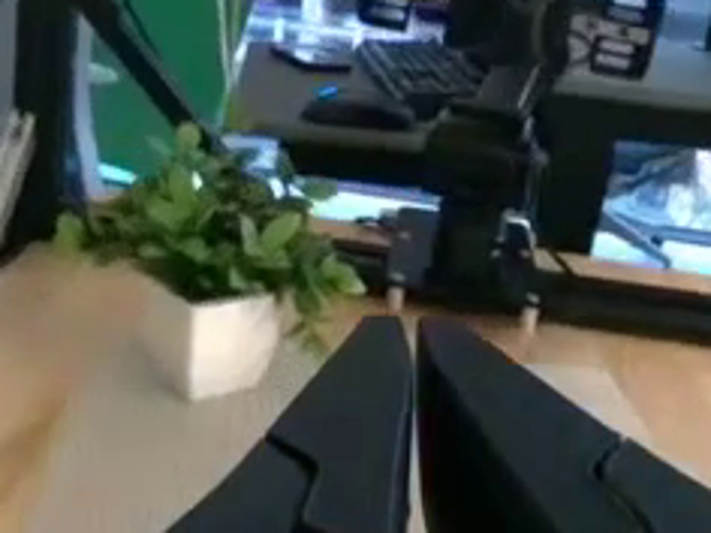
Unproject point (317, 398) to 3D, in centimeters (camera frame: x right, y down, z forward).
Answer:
(-0.3, 1.1, 8.4)

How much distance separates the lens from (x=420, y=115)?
3.666ft

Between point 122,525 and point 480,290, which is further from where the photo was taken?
point 480,290

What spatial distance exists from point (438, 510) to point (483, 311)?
2.297ft

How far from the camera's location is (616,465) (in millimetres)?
73

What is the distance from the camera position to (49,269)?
0.752 meters

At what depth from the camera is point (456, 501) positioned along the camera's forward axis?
89mm

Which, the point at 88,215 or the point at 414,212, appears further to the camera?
the point at 414,212

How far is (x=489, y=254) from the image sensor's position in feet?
2.625

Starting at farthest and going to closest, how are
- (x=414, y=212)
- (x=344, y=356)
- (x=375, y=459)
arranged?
(x=414, y=212), (x=344, y=356), (x=375, y=459)

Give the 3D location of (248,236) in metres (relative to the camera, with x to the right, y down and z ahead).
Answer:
(-0.063, -0.018, 0.580)

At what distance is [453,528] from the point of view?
91 mm

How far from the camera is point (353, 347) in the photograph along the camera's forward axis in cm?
9.7

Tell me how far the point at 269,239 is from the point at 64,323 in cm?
18.1

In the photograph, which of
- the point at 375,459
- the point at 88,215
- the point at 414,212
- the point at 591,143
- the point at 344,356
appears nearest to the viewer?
the point at 375,459

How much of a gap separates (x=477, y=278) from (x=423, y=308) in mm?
52

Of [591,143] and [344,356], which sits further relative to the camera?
[591,143]

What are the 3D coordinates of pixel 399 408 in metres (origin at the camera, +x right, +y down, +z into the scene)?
(0.004, 0.012, 0.082)

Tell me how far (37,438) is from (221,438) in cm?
10.0

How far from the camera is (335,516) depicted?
2.55 inches

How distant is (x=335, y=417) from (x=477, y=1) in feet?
1.765

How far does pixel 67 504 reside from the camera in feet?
1.599

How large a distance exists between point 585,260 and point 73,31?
508mm
